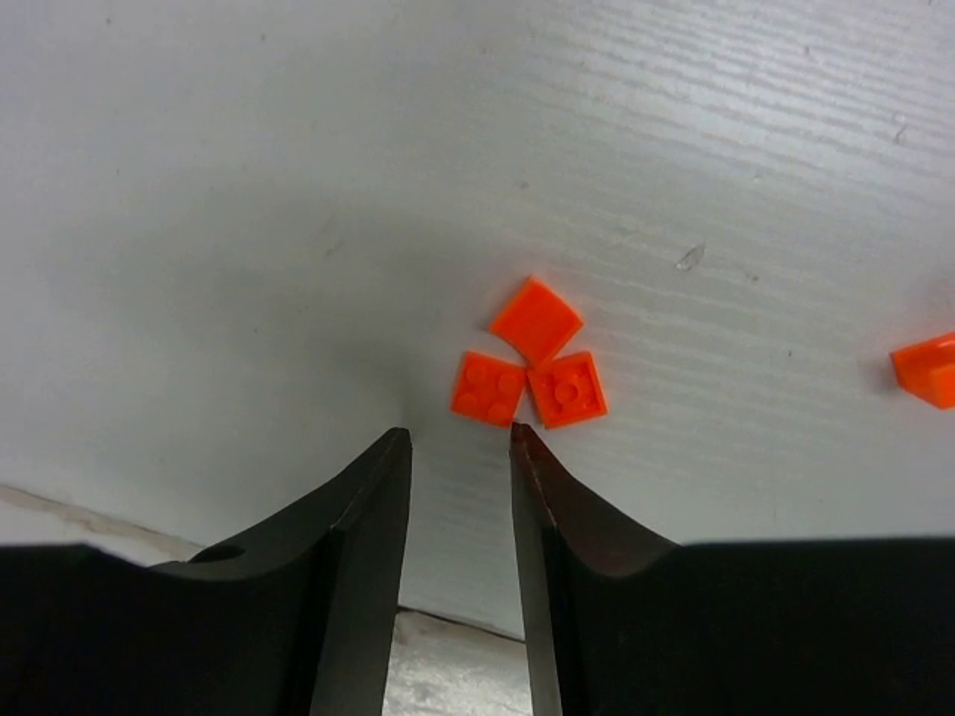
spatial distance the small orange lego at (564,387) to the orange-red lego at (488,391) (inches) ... 0.7
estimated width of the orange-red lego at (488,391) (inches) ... 0.6
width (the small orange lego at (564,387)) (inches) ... 0.6
